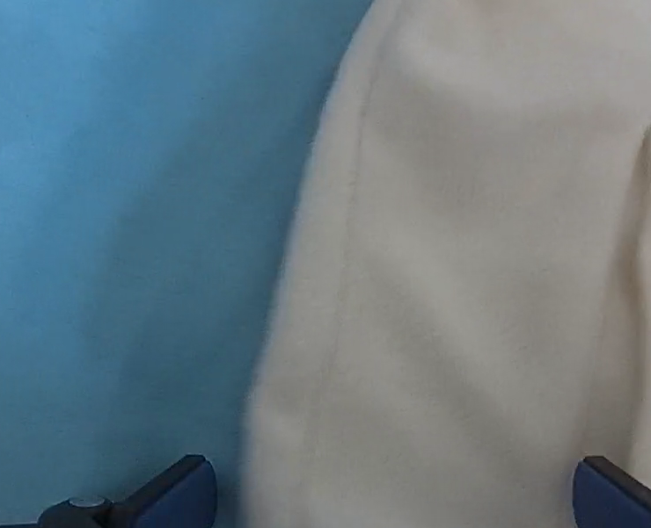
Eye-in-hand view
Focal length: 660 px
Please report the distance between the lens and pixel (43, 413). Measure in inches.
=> Around 5.8 inches
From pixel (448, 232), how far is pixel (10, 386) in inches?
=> Around 4.8 inches
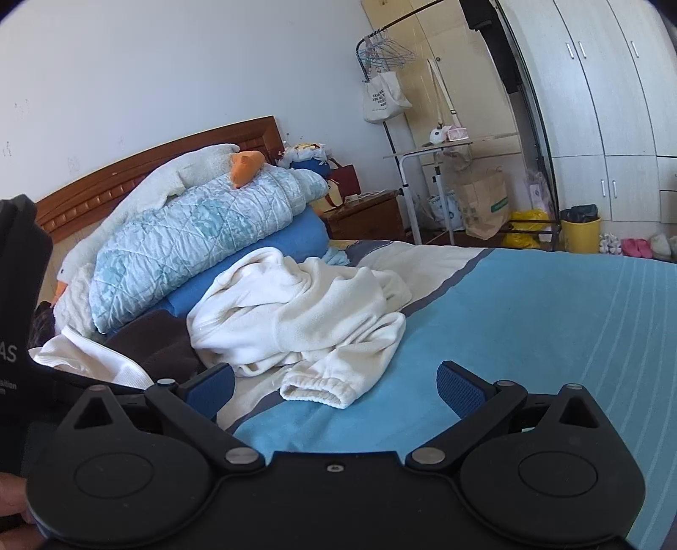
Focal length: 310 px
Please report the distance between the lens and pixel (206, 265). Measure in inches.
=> Around 28.1 inches
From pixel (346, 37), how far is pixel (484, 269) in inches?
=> Around 77.1 inches
